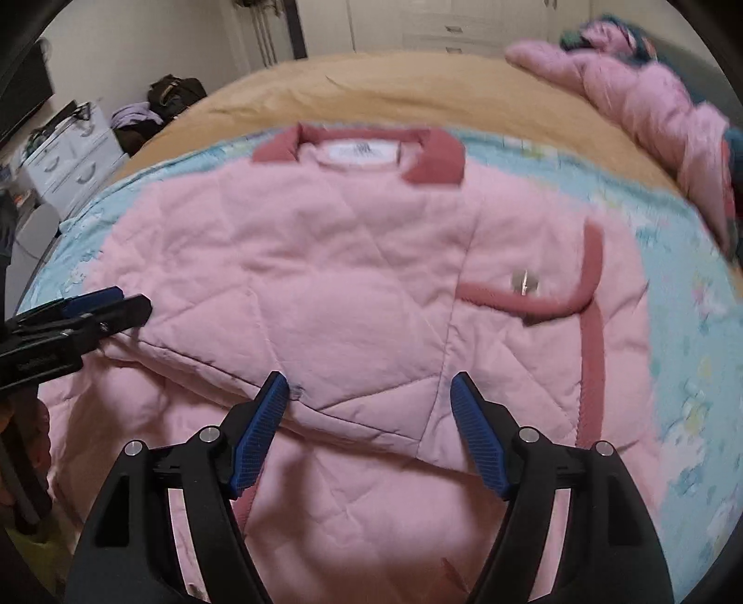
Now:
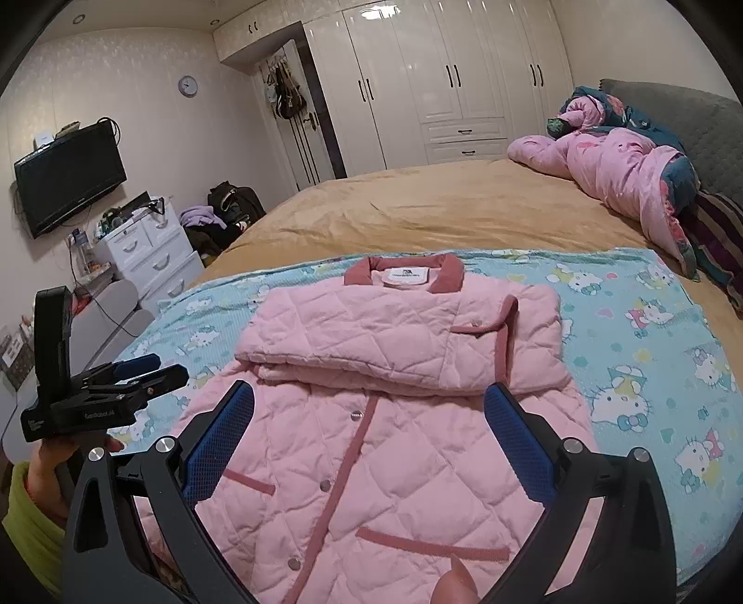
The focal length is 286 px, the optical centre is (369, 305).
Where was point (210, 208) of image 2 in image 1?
[145, 104]
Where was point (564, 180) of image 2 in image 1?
[575, 94]
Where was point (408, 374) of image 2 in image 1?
[335, 419]
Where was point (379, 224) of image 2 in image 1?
[331, 95]
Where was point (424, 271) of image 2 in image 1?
[391, 147]
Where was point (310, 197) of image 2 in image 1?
[255, 77]
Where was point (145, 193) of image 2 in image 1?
[72, 102]
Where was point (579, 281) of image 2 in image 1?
[631, 219]
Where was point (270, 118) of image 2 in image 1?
[229, 7]
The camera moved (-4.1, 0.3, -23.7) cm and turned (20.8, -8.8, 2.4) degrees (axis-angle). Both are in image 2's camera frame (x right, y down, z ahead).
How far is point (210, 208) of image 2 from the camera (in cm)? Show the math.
Match in image 1: (145, 104)
Lens distortion: too large to triangulate
Estimated depth ≈ 174.8 cm
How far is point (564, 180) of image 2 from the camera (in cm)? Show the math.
Match in image 1: (575, 94)
Lens distortion: too large to triangulate
Estimated depth ≈ 98.5 cm
